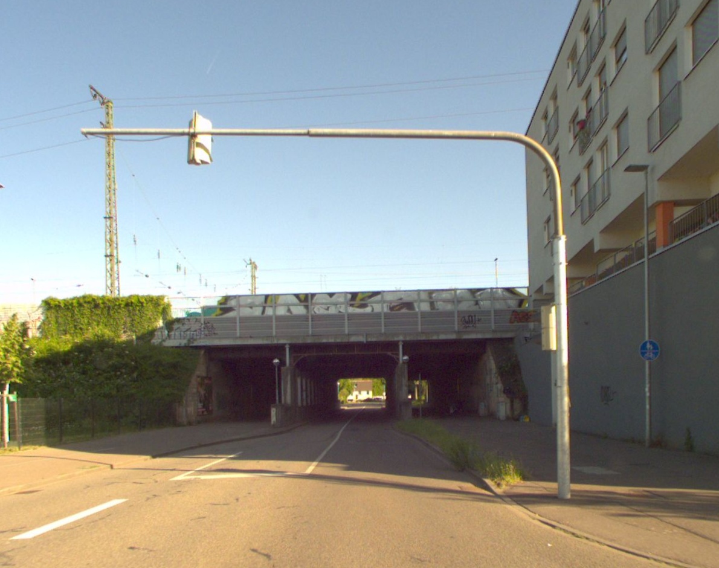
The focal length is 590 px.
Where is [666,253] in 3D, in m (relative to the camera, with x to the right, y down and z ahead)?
(8.69, -0.79, 17.08)

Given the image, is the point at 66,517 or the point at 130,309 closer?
the point at 66,517

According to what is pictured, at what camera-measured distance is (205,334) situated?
134 feet

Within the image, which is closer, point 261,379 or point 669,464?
point 669,464

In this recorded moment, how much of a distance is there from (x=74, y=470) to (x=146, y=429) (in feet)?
51.9

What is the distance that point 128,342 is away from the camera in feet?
122

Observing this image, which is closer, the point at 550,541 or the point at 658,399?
the point at 550,541

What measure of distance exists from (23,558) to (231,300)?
35995 mm

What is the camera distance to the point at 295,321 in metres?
40.7

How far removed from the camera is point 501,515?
7.80 metres

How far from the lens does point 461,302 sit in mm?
40673

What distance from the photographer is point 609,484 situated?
9946mm

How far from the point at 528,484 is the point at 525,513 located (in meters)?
2.30

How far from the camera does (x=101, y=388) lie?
34492mm

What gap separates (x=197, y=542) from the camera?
6.19m

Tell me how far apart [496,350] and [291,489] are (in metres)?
31.0

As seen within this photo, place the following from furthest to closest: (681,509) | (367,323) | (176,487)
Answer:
(367,323), (176,487), (681,509)

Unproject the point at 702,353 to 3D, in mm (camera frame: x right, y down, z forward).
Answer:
(8712, 1753, 14854)

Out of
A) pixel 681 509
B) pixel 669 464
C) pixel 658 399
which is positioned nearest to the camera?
pixel 681 509

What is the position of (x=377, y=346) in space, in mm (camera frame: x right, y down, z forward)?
(1291, 4454, 41864)

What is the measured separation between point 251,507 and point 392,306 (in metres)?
32.8

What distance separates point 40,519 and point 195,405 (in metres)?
30.8

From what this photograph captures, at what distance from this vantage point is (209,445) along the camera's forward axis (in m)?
23.7
